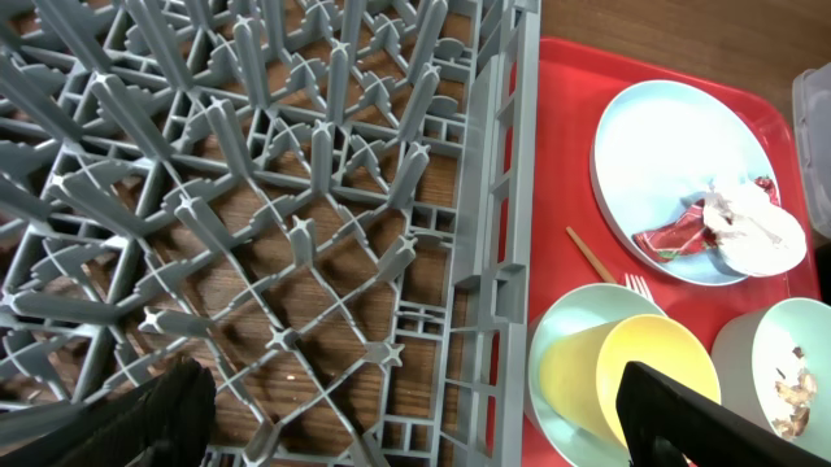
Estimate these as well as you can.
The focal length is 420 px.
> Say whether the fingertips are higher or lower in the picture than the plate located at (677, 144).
In the picture, the fingertips appear lower than the plate located at (677, 144).
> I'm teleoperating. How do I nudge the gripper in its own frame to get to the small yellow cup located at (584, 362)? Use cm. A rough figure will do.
Go 9 centimeters right, 9 centimeters down and 11 centimeters forward.
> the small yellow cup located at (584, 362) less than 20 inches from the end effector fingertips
yes
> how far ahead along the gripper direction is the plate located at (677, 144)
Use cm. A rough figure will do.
About 31 centimeters.
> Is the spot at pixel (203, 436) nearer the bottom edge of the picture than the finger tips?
Yes.
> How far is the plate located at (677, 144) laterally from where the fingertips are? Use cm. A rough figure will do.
That's 24 centimeters right.
